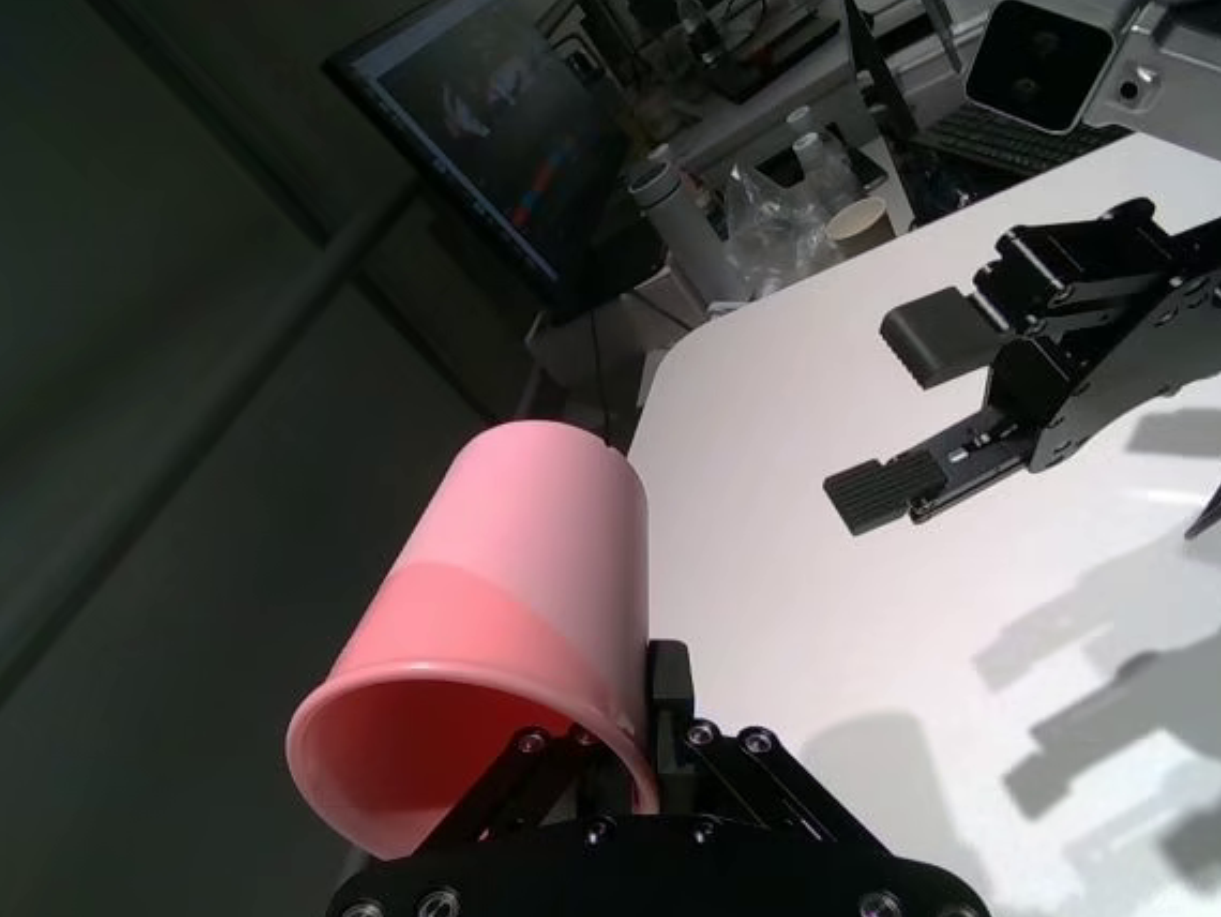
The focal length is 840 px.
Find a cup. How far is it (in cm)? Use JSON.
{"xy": [502, 624], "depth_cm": 13.5}
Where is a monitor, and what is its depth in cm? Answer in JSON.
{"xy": [463, 86], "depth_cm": 111.5}
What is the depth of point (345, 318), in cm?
131.7
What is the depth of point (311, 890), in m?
0.88
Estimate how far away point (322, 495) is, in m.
1.13
